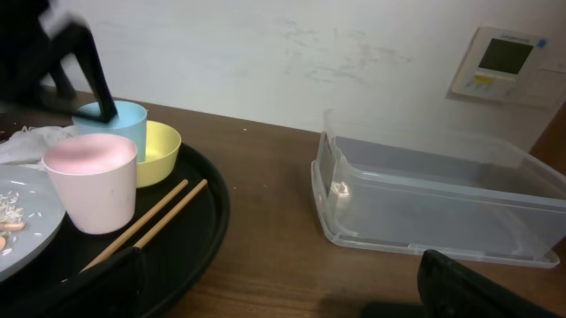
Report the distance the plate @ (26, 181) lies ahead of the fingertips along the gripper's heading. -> 207 millimeters more.
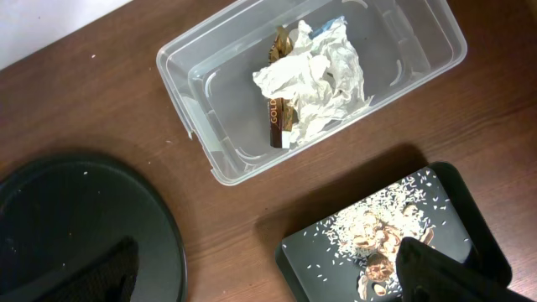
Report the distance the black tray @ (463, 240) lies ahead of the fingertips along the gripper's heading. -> 227 millimeters more.
